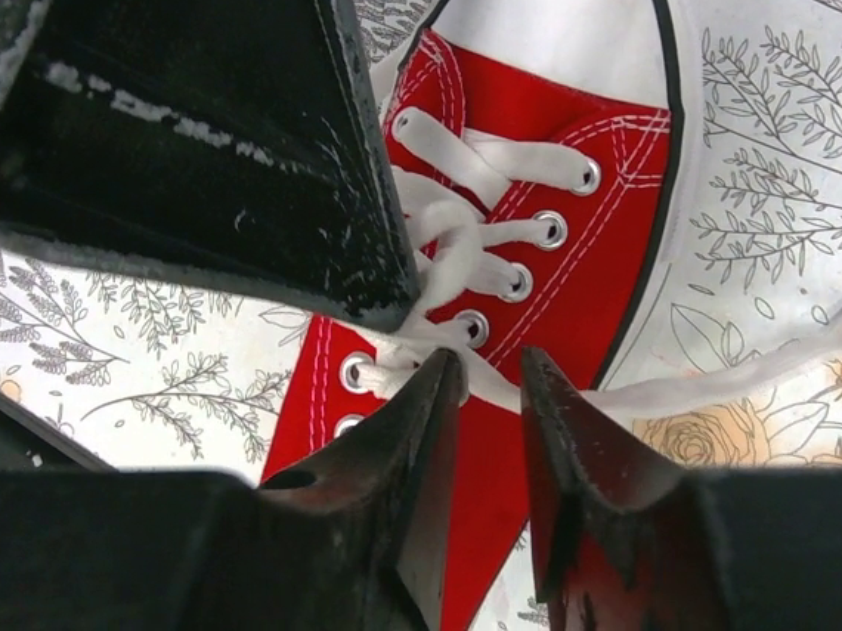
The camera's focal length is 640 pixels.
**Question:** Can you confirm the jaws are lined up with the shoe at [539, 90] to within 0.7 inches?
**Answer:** no

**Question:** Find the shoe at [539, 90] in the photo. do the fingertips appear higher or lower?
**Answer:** In the photo, the fingertips appear lower than the shoe at [539, 90].

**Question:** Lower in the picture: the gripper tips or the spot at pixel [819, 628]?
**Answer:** In the picture, the spot at pixel [819, 628] appears lower than the gripper tips.

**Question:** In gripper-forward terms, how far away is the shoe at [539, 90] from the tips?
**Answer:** The shoe at [539, 90] is 5.9 centimeters ahead.

